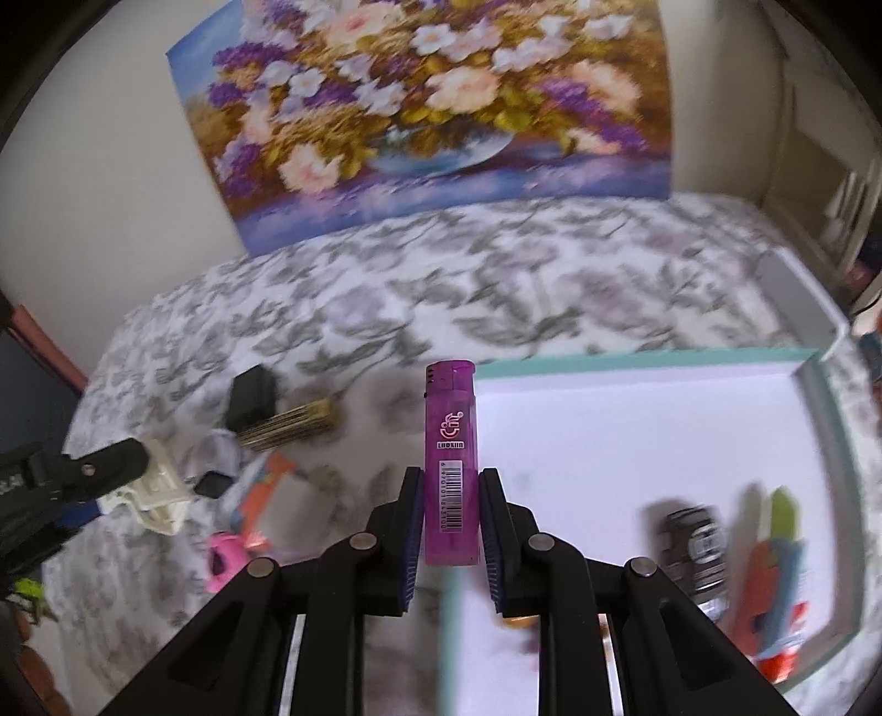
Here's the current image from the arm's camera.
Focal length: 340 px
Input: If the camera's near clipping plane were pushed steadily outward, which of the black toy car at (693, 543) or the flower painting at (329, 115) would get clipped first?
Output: The black toy car.
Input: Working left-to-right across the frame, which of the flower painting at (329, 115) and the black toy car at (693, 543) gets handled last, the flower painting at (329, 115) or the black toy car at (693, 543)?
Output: The black toy car.
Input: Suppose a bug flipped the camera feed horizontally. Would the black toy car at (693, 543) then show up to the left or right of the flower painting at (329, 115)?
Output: Left.
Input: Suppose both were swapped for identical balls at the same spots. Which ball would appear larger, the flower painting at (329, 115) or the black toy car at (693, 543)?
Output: The black toy car.
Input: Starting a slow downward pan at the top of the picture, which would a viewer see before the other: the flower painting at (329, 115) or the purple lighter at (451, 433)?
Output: The flower painting.
